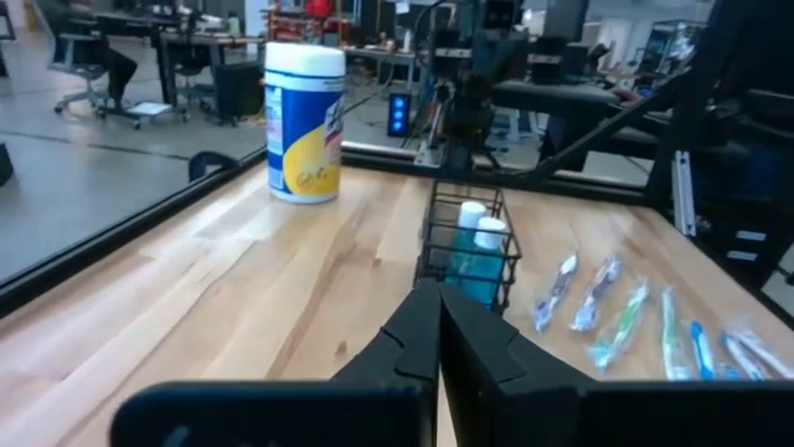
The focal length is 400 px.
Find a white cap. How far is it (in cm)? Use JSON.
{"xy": [486, 240], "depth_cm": 38.7}
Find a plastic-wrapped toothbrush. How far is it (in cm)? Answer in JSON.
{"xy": [544, 308], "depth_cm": 48.4}
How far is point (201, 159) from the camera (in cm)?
73.3
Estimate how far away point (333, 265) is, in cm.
52.1
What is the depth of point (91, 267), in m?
0.46
